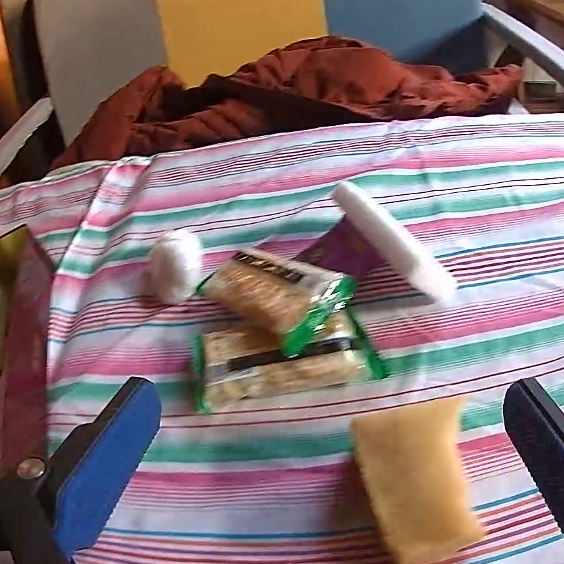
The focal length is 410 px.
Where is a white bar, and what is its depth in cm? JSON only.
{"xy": [394, 243], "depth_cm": 25.0}
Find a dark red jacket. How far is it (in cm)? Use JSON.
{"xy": [280, 92], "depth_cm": 50.8}
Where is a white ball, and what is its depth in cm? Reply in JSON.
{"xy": [177, 266], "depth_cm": 27.8}
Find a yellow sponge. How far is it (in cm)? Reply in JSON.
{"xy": [418, 477], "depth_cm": 15.1}
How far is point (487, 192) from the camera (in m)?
0.345
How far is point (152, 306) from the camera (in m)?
0.293
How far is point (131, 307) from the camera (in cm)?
29.2
